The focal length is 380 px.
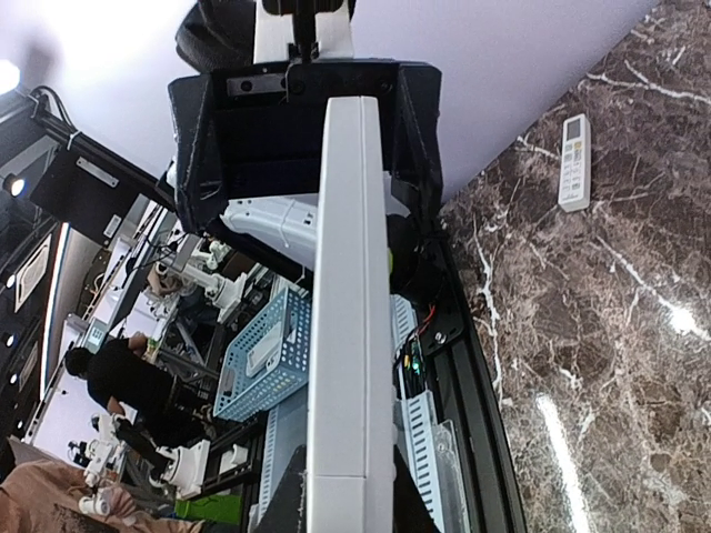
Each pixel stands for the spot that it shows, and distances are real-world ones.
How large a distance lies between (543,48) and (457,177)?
26.7 cm

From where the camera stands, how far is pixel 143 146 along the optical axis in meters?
0.59

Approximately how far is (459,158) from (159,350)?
10.302ft

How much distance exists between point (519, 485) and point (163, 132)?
2.305ft

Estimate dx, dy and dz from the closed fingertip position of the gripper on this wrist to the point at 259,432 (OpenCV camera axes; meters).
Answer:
(-0.182, 0.299, 0.649)

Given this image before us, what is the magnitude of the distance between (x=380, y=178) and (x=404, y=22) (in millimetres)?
508

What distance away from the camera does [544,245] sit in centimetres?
40.6

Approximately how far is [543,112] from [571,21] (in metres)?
0.16

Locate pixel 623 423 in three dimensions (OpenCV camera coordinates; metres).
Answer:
(0.230, 0.129, 0.236)

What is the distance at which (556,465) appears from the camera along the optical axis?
0.27 meters

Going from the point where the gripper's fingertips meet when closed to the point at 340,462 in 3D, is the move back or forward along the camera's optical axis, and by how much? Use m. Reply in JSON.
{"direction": "back", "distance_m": 0.035}

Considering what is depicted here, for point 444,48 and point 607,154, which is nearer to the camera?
point 607,154

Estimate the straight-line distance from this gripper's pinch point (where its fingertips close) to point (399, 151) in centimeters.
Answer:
12.8

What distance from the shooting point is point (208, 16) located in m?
0.19

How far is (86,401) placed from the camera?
2497 mm

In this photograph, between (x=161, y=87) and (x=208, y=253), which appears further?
(x=208, y=253)

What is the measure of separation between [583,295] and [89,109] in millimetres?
791

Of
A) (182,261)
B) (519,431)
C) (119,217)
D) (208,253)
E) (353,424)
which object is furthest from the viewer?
(208,253)

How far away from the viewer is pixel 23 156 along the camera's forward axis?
2.76m

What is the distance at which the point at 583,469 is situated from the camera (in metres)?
0.24

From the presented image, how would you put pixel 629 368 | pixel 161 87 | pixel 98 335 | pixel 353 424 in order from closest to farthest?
pixel 353 424
pixel 629 368
pixel 161 87
pixel 98 335

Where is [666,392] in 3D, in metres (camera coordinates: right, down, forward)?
(0.258, 0.101, 0.218)

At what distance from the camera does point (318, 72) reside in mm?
158

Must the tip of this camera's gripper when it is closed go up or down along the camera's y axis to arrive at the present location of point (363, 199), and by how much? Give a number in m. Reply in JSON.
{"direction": "up", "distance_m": 0.067}

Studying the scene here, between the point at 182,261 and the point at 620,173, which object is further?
the point at 182,261

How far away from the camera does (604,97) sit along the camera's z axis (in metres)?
0.41

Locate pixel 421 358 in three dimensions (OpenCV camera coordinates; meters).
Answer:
(0.100, 0.119, 0.483)
